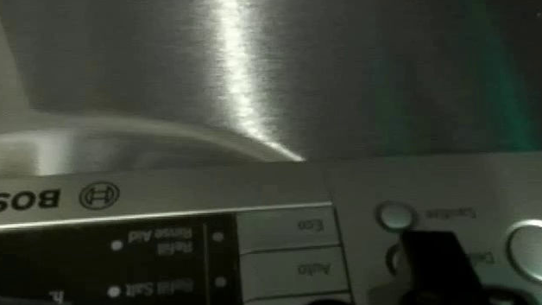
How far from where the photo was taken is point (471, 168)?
0.203 metres

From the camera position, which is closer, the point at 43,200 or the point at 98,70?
the point at 43,200

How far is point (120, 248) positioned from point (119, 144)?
6.5cm

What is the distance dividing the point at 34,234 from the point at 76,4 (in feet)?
0.547

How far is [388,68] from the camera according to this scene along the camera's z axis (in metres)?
0.275

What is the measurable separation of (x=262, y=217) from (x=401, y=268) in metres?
0.049

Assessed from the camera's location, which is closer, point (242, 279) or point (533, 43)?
point (242, 279)

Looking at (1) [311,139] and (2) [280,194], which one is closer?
(2) [280,194]

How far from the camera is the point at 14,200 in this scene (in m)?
0.191

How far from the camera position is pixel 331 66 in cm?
27.7

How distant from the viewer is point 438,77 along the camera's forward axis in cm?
26.9

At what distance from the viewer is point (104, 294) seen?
17.0 centimetres

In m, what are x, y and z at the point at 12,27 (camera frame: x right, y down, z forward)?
(-0.117, -0.056, 0.302)

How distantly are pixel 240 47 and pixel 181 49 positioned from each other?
0.026m

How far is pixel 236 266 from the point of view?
0.176m

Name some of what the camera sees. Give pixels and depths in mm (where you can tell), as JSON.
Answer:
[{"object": "Delay button", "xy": [392, 262]}, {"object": "small Sanitize button", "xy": [397, 215], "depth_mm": 188}]

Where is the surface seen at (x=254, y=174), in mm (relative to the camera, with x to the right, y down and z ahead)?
(-5, 7, 198)

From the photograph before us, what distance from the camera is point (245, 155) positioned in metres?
0.233
